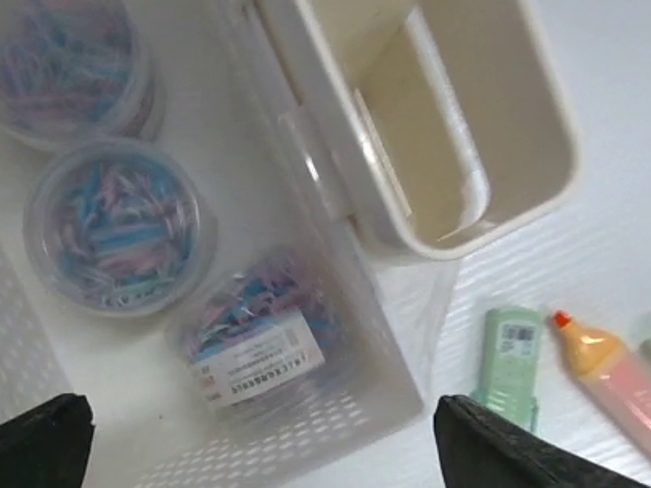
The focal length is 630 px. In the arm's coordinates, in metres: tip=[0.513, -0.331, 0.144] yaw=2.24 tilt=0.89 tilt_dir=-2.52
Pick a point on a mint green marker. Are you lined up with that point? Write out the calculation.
Mint green marker: pixel (513, 336)
Spot straight below the gripper: (258, 387)
Offset right in the image ≈ 0.104 m
Offset up in the image ≈ 0.016 m
Image right, in the arm's axes = (cos(yaw), sin(yaw)) = (cos(2.24), sin(2.24)) = (-0.620, 0.784)
Image up, in the arm's axes = (-sin(yaw), cos(yaw)) = (-0.784, -0.620)
Move = offset right × image right + offset up × image up = 0.104 × (-0.620, 0.784) + 0.016 × (-0.784, -0.620) = (-0.077, 0.072) m
New position = tip + move = (0.513, -0.331) + (-0.077, 0.072) = (0.436, -0.259) m
Length of the move = √((-0.077)² + 0.072²) = 0.105 m
Lined up (within 0.02 m)? 0.105 ≥ 0.02, so no
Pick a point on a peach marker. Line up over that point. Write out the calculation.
Peach marker: pixel (624, 386)
Spot straight below the gripper: (258, 387)
Offset right in the image ≈ 0.152 m
Offset up in the image ≈ -0.006 m
Image right, in the arm's axes = (cos(yaw), sin(yaw)) = (cos(2.24), sin(2.24)) = (-0.620, 0.784)
Image up, in the arm's axes = (-sin(yaw), cos(yaw)) = (-0.784, -0.620)
Move = offset right × image right + offset up × image up = 0.152 × (-0.620, 0.784) + (-0.006) × (-0.784, -0.620) = (-0.090, 0.123) m
New position = tip + move = (0.513, -0.331) + (-0.090, 0.123) = (0.423, -0.208) m
Length of the move = √((-0.090)² + 0.123²) = 0.152 m
Lined up before moving (within 0.02 m)? 0.152 ≥ 0.02, so no
